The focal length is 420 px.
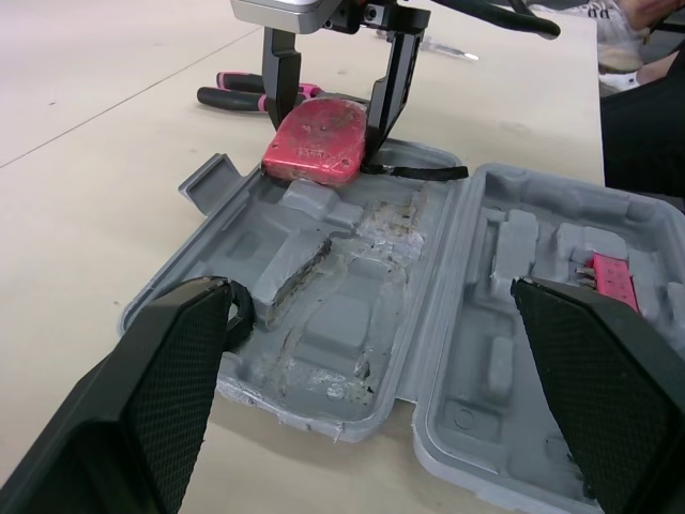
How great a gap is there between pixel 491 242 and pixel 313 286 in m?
0.101

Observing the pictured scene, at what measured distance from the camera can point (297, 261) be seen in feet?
0.711

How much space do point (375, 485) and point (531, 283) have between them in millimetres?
99

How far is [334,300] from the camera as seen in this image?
0.204m

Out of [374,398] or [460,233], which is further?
[460,233]

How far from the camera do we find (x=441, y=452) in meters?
0.141

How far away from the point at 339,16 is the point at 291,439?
20.9 cm

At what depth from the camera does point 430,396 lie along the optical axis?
6.18 inches

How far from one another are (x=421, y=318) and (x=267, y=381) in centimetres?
7.1

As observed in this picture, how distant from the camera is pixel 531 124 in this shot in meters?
0.358

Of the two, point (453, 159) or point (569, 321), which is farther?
point (453, 159)

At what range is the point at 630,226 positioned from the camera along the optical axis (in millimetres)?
248

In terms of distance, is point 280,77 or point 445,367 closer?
point 445,367

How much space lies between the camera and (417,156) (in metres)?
0.283

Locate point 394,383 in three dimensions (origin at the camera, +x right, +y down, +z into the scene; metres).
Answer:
(0.022, 0.049, 0.163)

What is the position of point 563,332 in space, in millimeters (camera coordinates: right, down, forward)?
(44, 15, 81)

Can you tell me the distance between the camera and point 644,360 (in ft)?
0.205

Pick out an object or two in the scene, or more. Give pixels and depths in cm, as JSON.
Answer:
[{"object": "pliers", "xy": [241, 94], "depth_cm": 36.2}, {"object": "red tape measure", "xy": [318, 136], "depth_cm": 26.2}]
